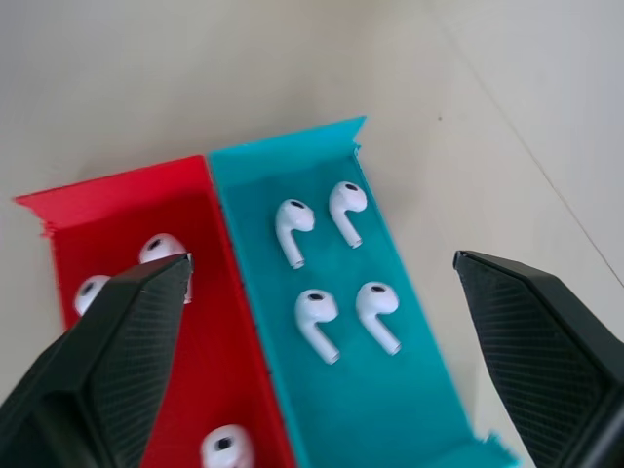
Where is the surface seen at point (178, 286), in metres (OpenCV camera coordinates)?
(-0.032, 0.013, 0.094)

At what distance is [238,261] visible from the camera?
0.208m

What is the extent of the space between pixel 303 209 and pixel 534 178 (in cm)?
17.1

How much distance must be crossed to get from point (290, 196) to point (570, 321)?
7.19 inches

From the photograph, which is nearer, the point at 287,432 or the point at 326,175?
the point at 287,432

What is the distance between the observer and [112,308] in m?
0.067

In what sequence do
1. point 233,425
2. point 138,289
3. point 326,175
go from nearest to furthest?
point 138,289, point 233,425, point 326,175

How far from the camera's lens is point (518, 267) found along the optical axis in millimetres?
81

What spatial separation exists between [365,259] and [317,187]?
0.175 ft

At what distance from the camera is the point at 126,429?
6.4 centimetres

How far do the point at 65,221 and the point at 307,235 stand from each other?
0.427 feet

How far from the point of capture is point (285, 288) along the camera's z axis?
0.697 feet

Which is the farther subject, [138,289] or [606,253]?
[606,253]

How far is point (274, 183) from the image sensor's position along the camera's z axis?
0.235 metres

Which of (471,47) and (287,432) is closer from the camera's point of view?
(287,432)

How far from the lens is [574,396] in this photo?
6.2 cm

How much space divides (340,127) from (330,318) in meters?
0.109

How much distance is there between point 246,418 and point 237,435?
10 millimetres

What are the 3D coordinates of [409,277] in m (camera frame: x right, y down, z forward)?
(0.060, 0.026, 0.226)

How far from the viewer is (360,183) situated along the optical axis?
0.804 ft

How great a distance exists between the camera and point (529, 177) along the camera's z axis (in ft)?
0.878

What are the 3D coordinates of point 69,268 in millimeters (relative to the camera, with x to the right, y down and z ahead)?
(-124, 18, 199)

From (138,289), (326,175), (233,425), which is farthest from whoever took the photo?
(326,175)
